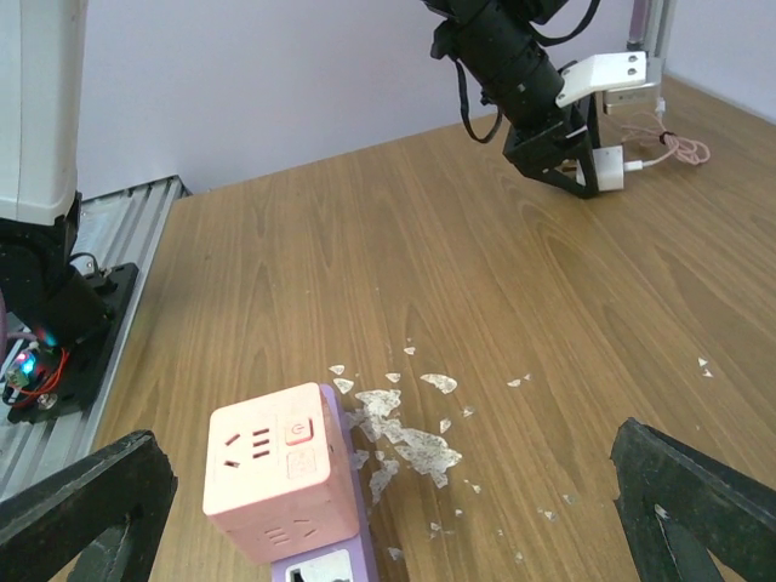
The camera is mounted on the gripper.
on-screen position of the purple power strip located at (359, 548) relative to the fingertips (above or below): Below
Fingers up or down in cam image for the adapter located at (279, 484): Down
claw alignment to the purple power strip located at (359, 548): 1.6 centimetres to the left and 15.1 centimetres down
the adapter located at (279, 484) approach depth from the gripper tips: 7.9 centimetres
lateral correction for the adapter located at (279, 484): 4.9 centimetres to the left
